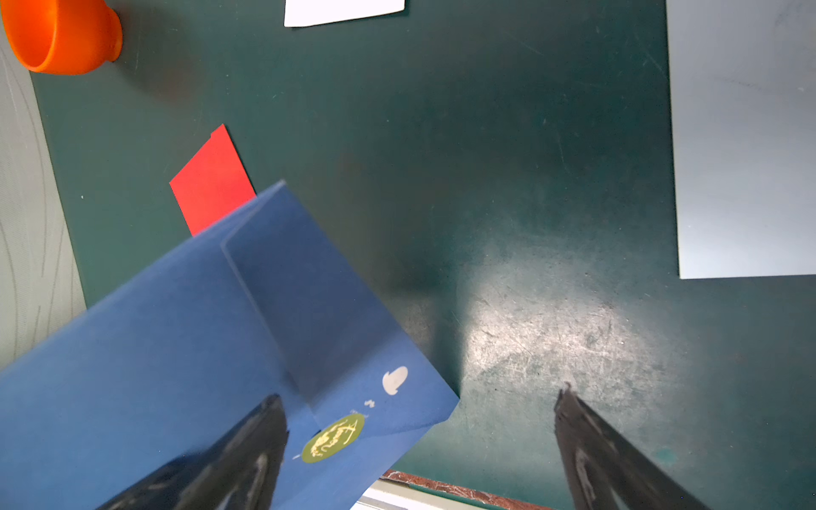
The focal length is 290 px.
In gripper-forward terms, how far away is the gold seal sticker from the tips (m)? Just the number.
0.023
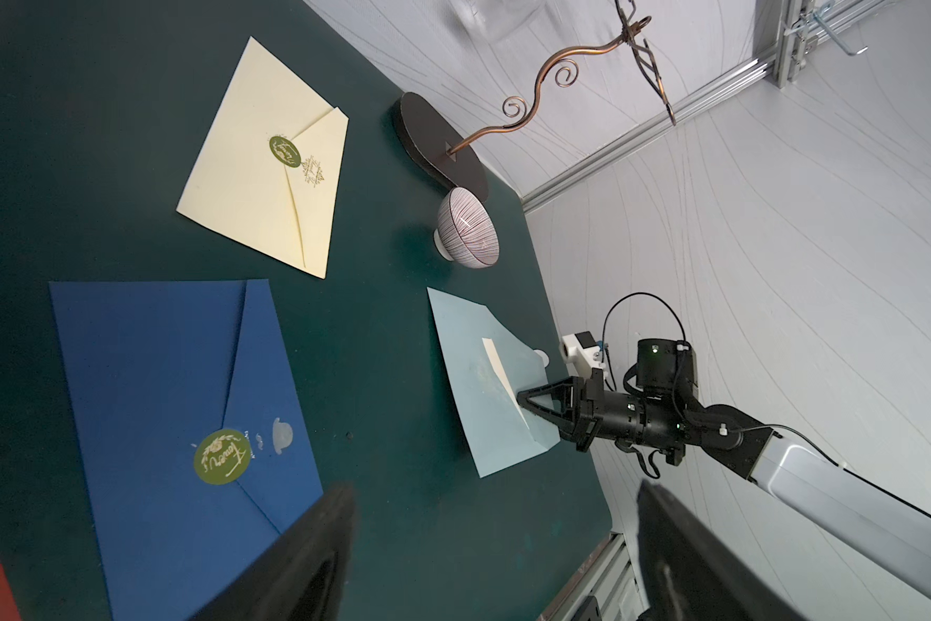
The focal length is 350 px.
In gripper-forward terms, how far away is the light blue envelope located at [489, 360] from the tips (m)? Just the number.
0.352
